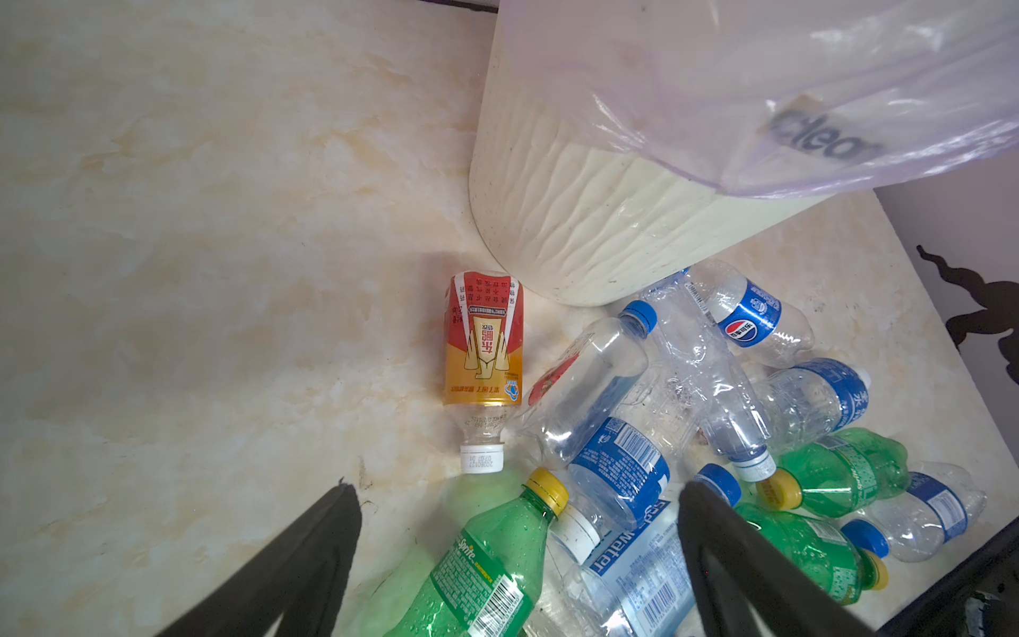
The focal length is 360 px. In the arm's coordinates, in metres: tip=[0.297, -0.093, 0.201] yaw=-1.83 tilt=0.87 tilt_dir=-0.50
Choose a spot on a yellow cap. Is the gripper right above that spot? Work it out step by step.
Yellow cap: pixel (543, 483)
Where the gripper would land: (440, 471)
Error right in the image ≈ 0.067 m
Error up in the image ≈ -0.007 m
Image right, in the arm's axes = (cos(yaw), sin(yaw)) = (cos(-1.83), sin(-1.83)) = (-0.256, -0.967)
Image up, in the arm's axes = (-sin(yaw), cos(yaw)) = (0.967, -0.256)
Move = error right · image right + error up · image up = 0.067 · (-0.256, -0.967) + (-0.007) · (0.967, -0.256) = (-0.024, -0.063) m
Target = tip + move = (0.297, -0.093) + (-0.024, -0.063) = (0.273, -0.156) m
Length of the move = √((-0.024)² + (-0.063)²) = 0.067 m
Lined up (within 0.02 m)? 0.067 ≥ 0.02, so no
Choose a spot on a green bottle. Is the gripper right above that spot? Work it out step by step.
Green bottle: pixel (844, 472)
Where the gripper would land: (440, 471)
Error right in the image ≈ 0.346 m
Error up in the image ≈ -0.005 m
Image right, in the arm's axes = (cos(yaw), sin(yaw)) = (cos(-1.83), sin(-1.83)) = (-0.256, -0.967)
Image up, in the arm's axes = (-sin(yaw), cos(yaw)) = (0.967, -0.256)
Move = error right · image right + error up · image up = 0.346 · (-0.256, -0.967) + (-0.005) · (0.967, -0.256) = (-0.093, -0.333) m
Target = tip + move = (0.297, -0.093) + (-0.093, -0.333) = (0.204, -0.426) m
Length of the move = √((-0.093)² + (-0.333)²) = 0.346 m
Lined up (within 0.02 m)? 0.346 ≥ 0.02, so no
